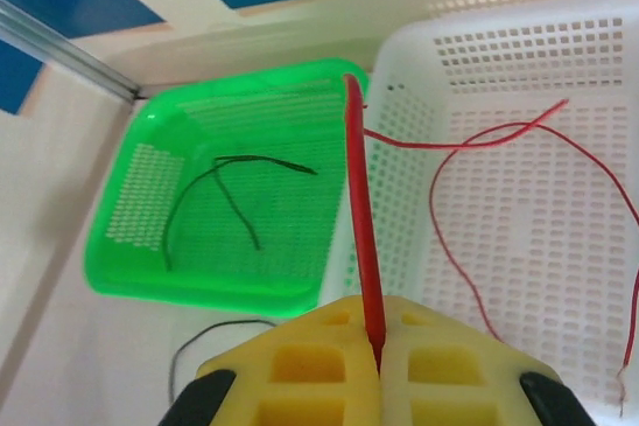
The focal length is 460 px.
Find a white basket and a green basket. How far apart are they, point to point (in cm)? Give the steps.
White basket: pixel (538, 224), depth ~ 41.5 cm
Green basket: pixel (169, 239), depth ~ 62.6 cm
Offset in the image plane ~ 43.1 cm
Depth offset = 62.6 - 41.5 = 21.1 cm
Distance = sqrt(offset in the image plane**2 + depth offset**2) = sqrt(43.1**2 + 21.1**2) = 48.0 cm
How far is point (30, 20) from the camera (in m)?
0.704
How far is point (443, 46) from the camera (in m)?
0.448
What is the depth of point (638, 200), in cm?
38.0
